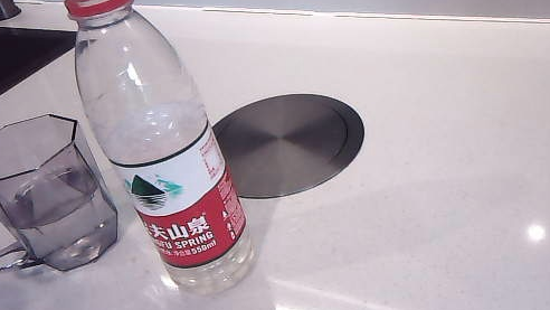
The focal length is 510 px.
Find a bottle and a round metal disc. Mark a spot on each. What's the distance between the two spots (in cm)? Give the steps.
Bottle: at (144, 110), depth: about 27.6 cm
Round metal disc: at (286, 143), depth: about 49.9 cm
Offset in the image plane: about 5.2 cm
Depth offset = 49.9 - 27.6 = 22.3 cm
Total distance = sqrt(offset in the image plane^2 + depth offset^2) = sqrt(5.2^2 + 22.3^2) = 22.9 cm
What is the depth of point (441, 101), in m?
0.531
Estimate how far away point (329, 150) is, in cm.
48.3
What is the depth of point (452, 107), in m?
0.519
